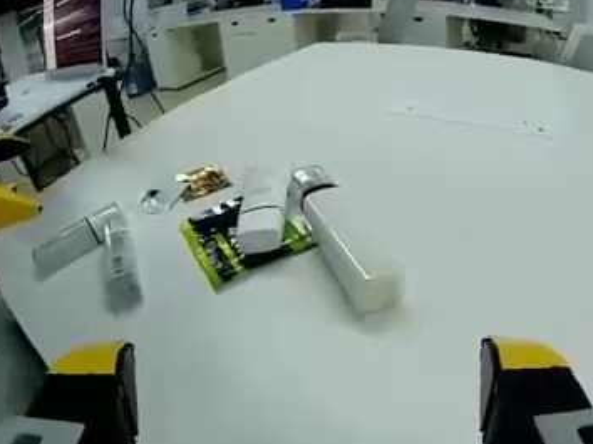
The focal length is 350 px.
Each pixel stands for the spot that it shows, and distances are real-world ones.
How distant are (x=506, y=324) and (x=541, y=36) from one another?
129.19 inches

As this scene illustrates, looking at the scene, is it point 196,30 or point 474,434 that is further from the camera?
point 196,30

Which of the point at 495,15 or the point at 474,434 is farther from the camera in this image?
the point at 495,15

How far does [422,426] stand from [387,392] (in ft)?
0.111

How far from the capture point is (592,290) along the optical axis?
0.735 ft

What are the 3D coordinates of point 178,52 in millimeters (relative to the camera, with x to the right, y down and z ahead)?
(-1296, -1800, 3364)

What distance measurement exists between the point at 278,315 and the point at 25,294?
0.972 ft

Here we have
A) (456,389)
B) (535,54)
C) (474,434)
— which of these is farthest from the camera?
(535,54)

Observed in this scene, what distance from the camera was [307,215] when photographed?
0.322m

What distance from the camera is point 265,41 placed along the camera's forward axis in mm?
2678

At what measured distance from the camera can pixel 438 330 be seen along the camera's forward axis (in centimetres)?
23.7

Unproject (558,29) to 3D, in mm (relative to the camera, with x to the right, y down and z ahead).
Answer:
(1762, -1246, 1620)

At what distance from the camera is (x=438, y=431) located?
177 mm

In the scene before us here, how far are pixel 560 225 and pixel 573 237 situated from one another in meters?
0.021

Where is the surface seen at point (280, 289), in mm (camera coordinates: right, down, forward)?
(-13, 56, 292)

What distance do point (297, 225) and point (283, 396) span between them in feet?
0.574

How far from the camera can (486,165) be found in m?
0.399

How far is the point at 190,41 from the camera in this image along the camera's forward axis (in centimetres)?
341.7

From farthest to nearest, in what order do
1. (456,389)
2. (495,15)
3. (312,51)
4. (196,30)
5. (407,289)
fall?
1. (196,30)
2. (495,15)
3. (312,51)
4. (407,289)
5. (456,389)

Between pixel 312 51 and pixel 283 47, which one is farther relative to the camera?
pixel 283 47

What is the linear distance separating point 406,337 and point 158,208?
321 millimetres

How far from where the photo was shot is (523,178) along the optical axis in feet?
1.201

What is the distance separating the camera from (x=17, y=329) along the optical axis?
0.279m
